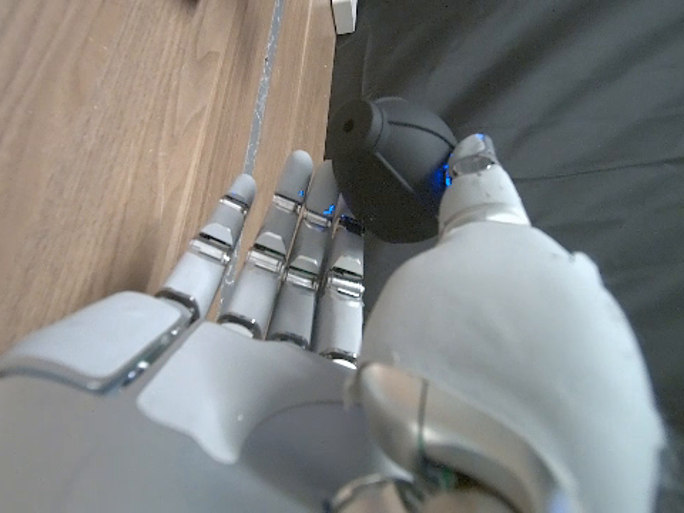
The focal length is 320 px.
**Question:** If I'm looking through this camera, how far away is the spot at pixel (x=466, y=124)? Roughly is fine.
**Answer:** 623mm, roughly.

**Question:** Who's closer to the camera, the spot at pixel (x=661, y=22) or the spot at pixel (x=141, y=52)?
**Answer:** The spot at pixel (x=141, y=52) is the nearer one.

**Question:** Find the distance between the spot at pixel (x=277, y=271) and the camera. Roughly is fine.
**Answer:** 119mm from the camera.

